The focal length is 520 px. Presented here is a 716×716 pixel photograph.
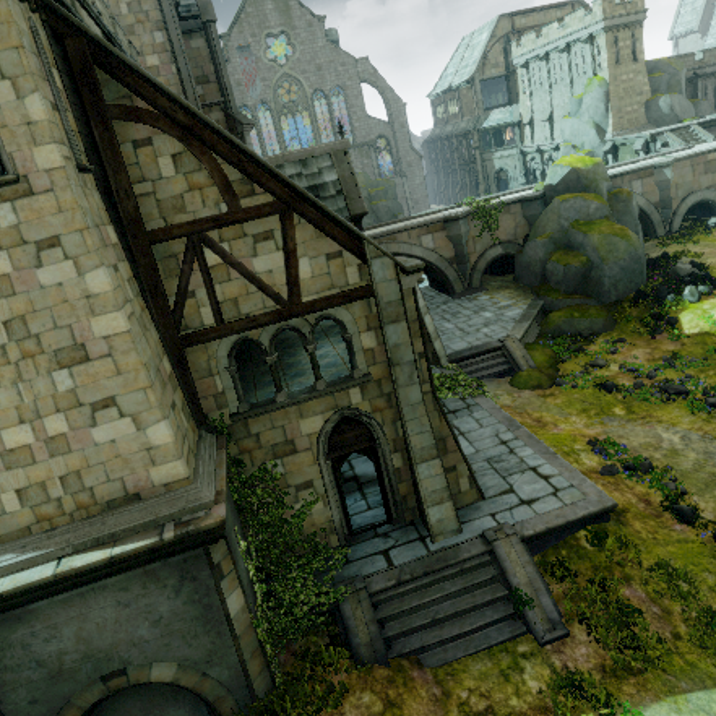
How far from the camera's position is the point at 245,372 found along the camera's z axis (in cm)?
1589

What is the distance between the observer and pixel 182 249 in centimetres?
1092

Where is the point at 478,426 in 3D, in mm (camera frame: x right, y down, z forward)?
(4019, 2170, 18152)

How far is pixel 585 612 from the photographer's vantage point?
1232 centimetres

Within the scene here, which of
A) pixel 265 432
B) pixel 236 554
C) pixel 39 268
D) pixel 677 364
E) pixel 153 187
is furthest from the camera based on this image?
pixel 677 364

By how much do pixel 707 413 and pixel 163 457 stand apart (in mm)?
17356

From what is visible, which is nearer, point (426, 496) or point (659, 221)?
point (426, 496)

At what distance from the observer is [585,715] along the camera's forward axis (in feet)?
34.4

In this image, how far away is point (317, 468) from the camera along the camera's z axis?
13438 mm

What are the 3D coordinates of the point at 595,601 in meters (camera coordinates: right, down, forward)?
(5.23, 5.28, 12.54)

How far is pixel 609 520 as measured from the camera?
14134mm

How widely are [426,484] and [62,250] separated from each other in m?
9.70

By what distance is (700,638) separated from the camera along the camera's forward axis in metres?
11.6

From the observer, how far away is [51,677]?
9986 mm

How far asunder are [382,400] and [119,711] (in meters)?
8.23

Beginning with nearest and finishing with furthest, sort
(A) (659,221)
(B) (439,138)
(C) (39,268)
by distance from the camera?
(C) (39,268) < (A) (659,221) < (B) (439,138)

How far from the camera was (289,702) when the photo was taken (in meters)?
11.2

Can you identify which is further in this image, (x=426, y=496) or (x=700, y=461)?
(x=700, y=461)

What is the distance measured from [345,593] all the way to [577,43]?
48767 mm

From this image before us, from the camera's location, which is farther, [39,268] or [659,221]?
[659,221]

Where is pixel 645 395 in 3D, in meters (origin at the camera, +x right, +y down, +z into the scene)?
(10.51, 1.22, 19.84)

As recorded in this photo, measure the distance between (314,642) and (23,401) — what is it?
827cm

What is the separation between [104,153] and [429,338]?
15.8 metres
